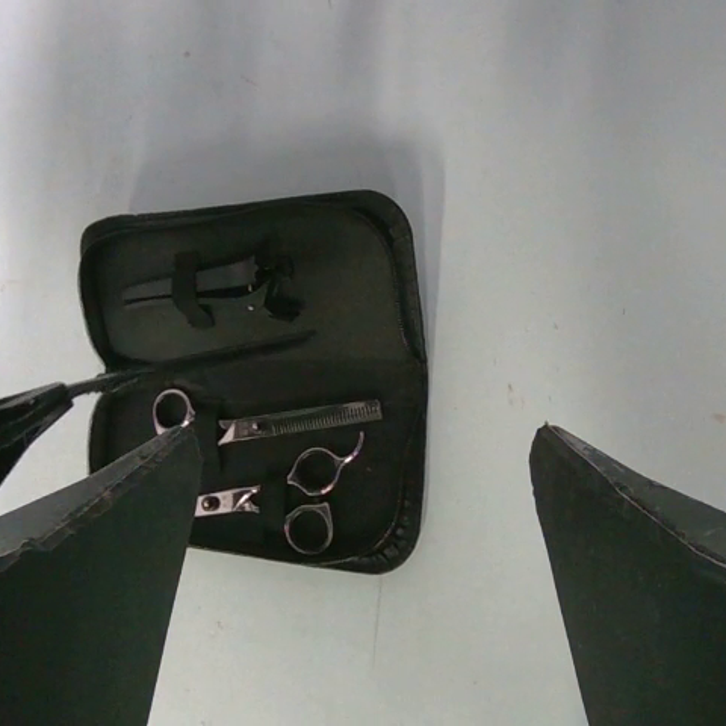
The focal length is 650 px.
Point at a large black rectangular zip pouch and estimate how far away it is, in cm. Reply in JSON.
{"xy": [306, 344], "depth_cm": 34.9}
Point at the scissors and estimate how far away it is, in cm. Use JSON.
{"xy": [235, 499], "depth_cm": 35.7}
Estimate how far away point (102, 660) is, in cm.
9.5
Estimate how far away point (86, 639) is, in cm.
8.9
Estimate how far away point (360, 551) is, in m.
0.323
